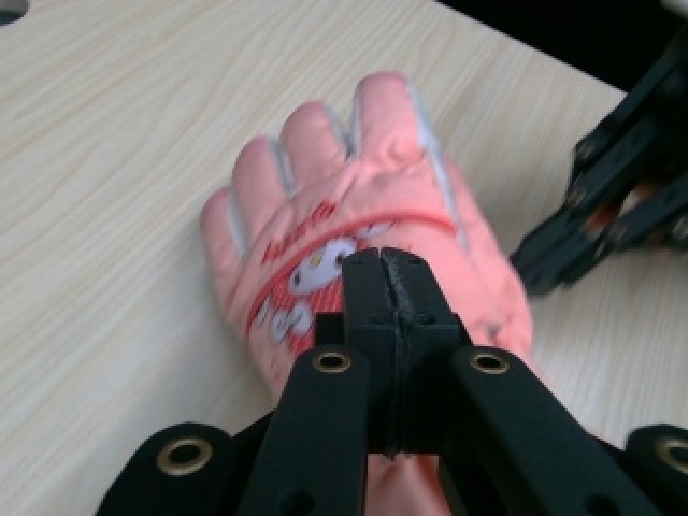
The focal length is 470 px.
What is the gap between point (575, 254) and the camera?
0.635 ft

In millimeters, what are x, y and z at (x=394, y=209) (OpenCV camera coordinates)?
(16, -15, 146)

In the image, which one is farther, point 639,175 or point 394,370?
point 639,175

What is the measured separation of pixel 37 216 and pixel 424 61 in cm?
28.3

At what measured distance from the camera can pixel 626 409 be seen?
0.235 m

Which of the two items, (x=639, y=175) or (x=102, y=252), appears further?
(x=102, y=252)

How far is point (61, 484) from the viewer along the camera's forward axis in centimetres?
17.6

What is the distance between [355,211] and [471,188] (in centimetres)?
16.4

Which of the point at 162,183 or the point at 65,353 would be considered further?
the point at 162,183

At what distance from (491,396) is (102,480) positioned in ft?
0.573

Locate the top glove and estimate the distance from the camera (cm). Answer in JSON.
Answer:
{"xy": [336, 194], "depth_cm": 16.2}

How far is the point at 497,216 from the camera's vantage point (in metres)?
0.288

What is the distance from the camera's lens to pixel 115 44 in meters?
0.308

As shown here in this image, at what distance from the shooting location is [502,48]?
38.9 cm

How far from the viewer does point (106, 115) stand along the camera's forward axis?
27.5cm

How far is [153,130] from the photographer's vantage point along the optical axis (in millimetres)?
275

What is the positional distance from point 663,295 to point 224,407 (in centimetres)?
25.8

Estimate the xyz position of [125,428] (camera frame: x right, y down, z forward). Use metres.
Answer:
(-0.090, 0.070, 0.190)
